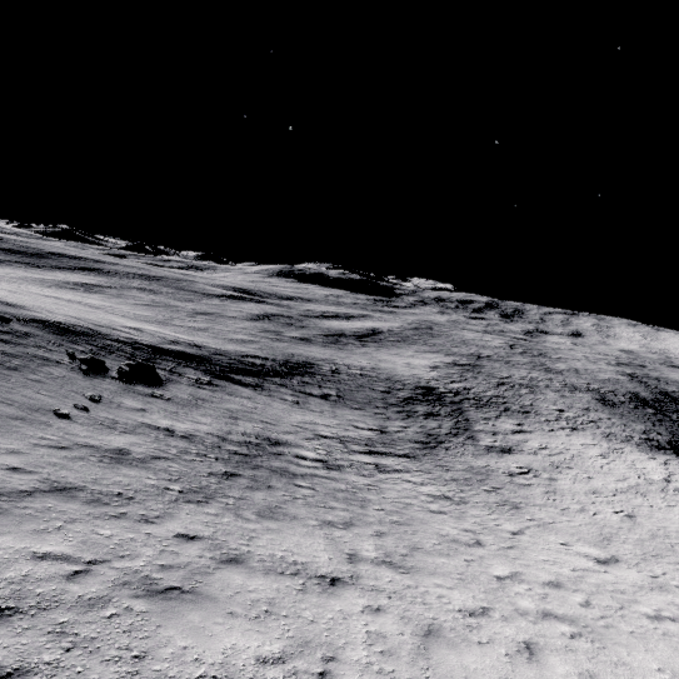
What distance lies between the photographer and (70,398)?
15.1 metres

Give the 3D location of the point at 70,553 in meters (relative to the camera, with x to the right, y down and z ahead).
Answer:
(-4.55, 3.64, 6.71)

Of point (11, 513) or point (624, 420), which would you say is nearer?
point (11, 513)

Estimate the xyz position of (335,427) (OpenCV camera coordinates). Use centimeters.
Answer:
(-21, 563, 2520)

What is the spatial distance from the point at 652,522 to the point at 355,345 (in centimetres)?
4477

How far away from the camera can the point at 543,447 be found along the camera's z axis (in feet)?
98.3

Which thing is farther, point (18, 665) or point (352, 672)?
point (352, 672)

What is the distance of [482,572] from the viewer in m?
11.1

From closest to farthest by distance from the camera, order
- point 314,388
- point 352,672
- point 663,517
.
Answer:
point 352,672, point 663,517, point 314,388

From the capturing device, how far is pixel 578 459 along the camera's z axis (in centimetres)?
2808

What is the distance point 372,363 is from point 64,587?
44403 millimetres

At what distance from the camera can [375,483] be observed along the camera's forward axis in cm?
1762

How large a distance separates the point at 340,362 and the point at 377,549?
117 ft

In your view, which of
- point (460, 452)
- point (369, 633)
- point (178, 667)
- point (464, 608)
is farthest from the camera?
point (460, 452)

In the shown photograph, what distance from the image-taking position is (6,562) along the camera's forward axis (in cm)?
604

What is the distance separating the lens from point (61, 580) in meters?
6.01

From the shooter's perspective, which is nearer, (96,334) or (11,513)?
(11,513)

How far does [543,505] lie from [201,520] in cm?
1712

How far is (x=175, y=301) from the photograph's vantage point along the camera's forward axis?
67089mm

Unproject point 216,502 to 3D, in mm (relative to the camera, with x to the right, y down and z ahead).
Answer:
(-3321, 4452, 10779)

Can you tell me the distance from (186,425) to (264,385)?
12928 millimetres

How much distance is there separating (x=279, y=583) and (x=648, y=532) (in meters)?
18.5

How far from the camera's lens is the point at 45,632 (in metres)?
5.03
